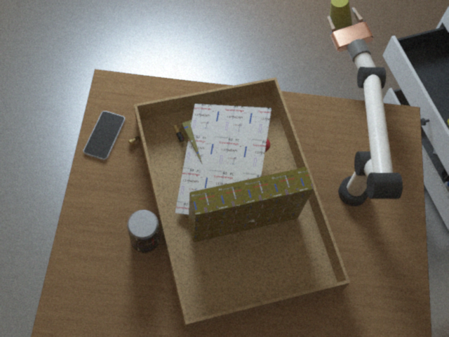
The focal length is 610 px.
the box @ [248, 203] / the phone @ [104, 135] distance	50 cm.
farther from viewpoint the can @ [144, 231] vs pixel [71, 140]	Pixel [71, 140].
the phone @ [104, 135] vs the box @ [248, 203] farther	The phone.
